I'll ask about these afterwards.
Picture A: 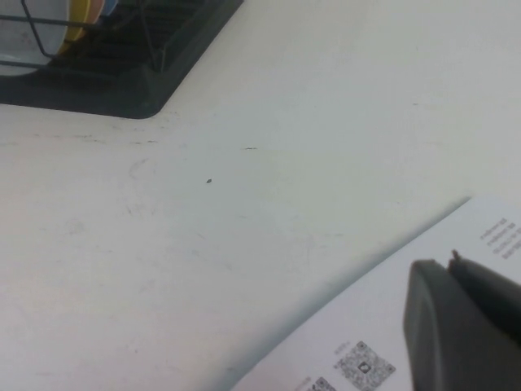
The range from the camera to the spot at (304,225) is 31.7cm.
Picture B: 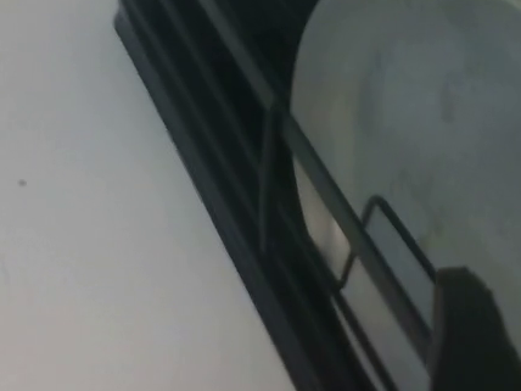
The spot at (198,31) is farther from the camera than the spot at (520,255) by 17.2cm.
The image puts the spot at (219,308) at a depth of 34.9cm.
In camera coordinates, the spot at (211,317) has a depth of 34.6cm.
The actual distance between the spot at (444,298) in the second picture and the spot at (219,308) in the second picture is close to 25.7cm.
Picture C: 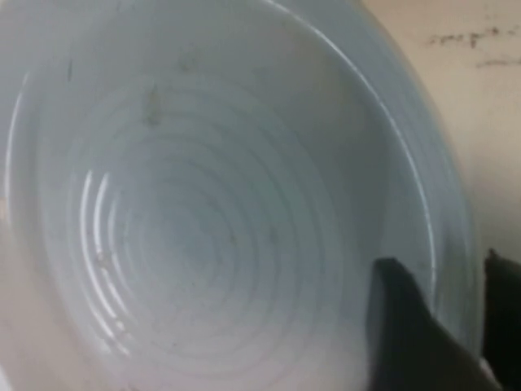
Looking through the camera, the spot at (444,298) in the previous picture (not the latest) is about 10.0cm away.
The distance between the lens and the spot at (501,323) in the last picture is 11.1cm.
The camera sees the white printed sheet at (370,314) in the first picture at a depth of 25.6cm.
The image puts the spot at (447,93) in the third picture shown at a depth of 13.2cm.
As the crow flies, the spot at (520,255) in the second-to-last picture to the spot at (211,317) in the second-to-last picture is 17.3cm.
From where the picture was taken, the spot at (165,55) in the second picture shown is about 37.8cm away.
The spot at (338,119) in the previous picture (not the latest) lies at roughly 27.1cm from the camera.
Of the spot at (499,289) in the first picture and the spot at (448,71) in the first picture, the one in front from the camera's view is the spot at (499,289) in the first picture.
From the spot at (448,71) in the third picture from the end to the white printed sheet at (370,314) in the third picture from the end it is 29.4cm.
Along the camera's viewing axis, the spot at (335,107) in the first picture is 42.2cm out.
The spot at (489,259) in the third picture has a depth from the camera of 12.8cm.
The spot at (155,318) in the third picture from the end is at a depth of 27.1cm.
